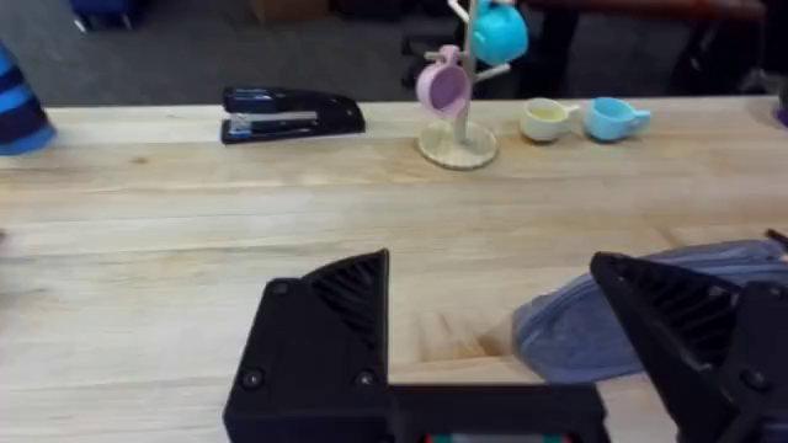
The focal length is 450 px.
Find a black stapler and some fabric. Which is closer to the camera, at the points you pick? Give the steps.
Black stapler: at (275, 112), depth ≈ 56.3 cm
Fabric: at (573, 346), depth ≈ 34.4 cm
Depths: 34.4 < 56.3
Closer: fabric
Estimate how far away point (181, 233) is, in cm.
46.6
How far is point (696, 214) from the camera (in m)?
0.510
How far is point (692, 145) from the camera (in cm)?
60.1
